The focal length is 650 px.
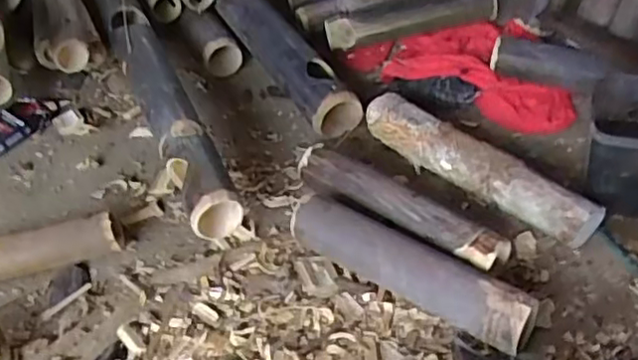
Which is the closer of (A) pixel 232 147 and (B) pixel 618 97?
(B) pixel 618 97

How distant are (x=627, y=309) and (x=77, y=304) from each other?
0.572m

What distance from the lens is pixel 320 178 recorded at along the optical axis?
2.528ft

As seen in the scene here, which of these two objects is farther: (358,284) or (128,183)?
(128,183)

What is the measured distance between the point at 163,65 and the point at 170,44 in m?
0.187

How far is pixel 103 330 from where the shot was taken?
2.239 ft

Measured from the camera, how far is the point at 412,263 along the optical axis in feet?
2.090

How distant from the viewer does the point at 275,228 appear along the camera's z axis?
78.4 centimetres

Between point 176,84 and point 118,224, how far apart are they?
20.0 centimetres

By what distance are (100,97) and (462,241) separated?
2.068 ft

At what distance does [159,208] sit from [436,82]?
1.335 feet

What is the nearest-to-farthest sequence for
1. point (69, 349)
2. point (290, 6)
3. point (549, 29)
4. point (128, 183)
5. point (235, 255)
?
1. point (69, 349)
2. point (235, 255)
3. point (128, 183)
4. point (549, 29)
5. point (290, 6)

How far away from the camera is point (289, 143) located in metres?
0.894

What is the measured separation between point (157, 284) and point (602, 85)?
0.541 meters

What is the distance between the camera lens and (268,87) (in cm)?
99.8

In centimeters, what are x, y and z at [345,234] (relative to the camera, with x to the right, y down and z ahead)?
(2.8, 5.7, 68.4)

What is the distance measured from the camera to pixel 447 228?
683 mm

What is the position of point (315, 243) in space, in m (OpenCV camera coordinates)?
(-0.004, 0.068, 0.706)

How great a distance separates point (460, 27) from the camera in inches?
39.70

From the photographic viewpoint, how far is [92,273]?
75.1cm

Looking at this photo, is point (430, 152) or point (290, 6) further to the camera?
point (290, 6)

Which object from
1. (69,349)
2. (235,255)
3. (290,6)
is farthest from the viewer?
(290,6)

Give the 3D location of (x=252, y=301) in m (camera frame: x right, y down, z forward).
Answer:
(-0.070, 0.129, 0.692)
